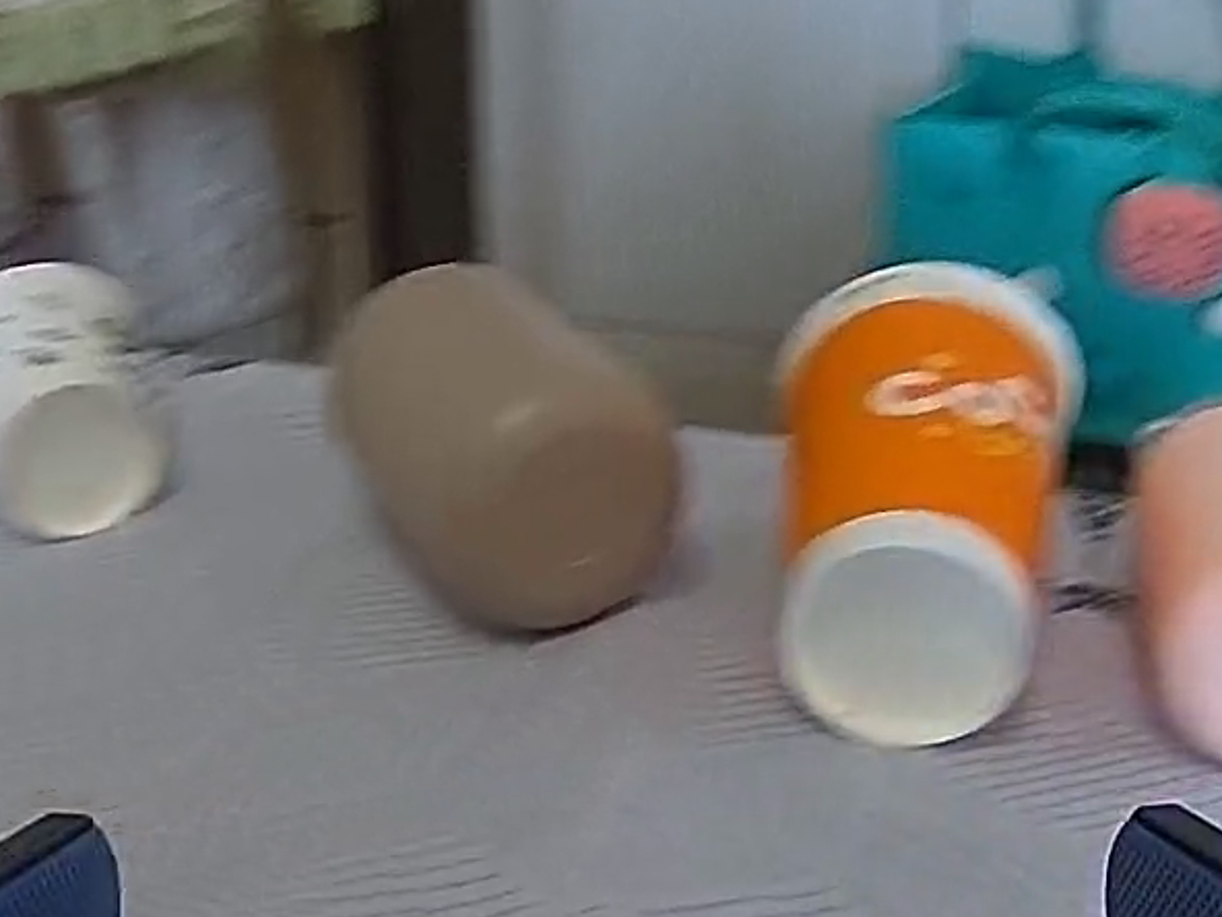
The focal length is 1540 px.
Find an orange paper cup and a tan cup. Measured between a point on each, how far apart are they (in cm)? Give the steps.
Orange paper cup: at (925, 385), depth ≈ 39.5 cm
Tan cup: at (512, 449), depth ≈ 38.2 cm
Difference in the image plane ≈ 10.8 cm
Depth difference = 39.5 − 38.2 = 1.3 cm
Straight-line distance = √(difference in the image plane² + depth difference²) = √(10.8² + 1.3²) = 10.9 cm
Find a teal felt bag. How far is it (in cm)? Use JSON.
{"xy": [1202, 236], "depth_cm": 83.0}
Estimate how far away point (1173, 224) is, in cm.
83.0
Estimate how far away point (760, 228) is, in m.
1.13
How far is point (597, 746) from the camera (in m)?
0.36
